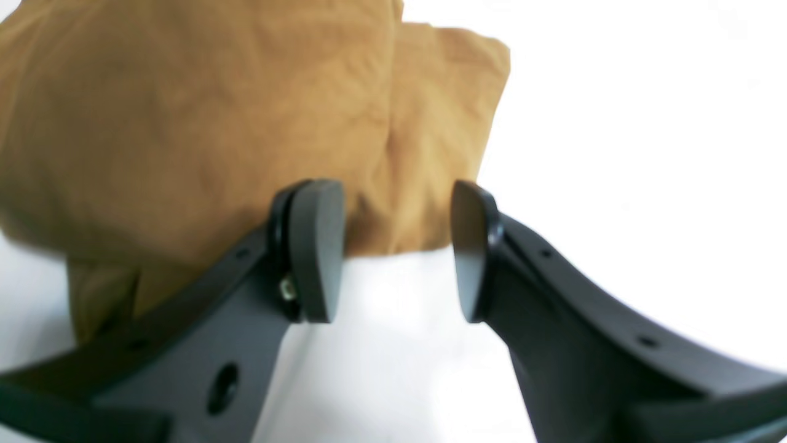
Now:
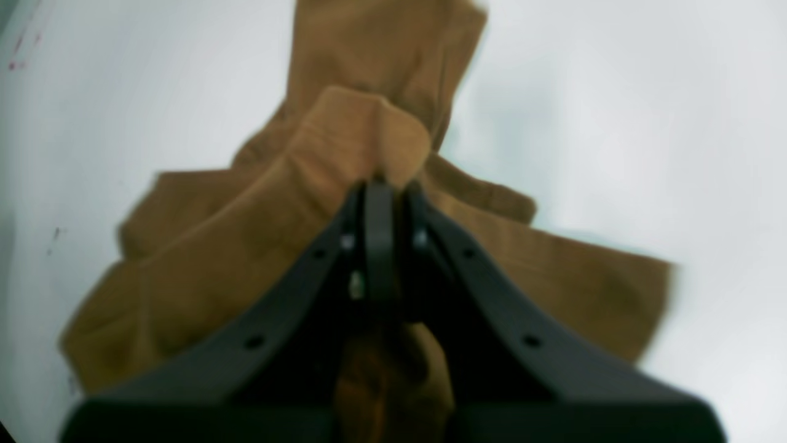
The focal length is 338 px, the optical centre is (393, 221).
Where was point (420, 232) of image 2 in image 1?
on the gripper
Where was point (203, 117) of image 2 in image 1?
out of view
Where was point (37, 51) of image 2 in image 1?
out of view
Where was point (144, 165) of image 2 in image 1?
out of view
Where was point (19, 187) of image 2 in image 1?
out of view
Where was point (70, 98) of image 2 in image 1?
out of view
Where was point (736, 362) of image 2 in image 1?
[521, 119]
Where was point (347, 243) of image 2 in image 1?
on the gripper
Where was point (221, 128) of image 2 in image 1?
out of view
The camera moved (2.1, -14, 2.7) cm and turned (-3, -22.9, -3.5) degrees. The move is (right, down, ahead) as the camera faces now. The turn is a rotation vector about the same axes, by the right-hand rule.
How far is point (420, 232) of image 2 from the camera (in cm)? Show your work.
Same point in image 1: it moves with the camera, so can't triangulate
Depth ≈ 9.4 cm
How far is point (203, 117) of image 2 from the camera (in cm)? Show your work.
Same point in image 1: out of view, so can't triangulate
Depth ≈ 28.6 cm
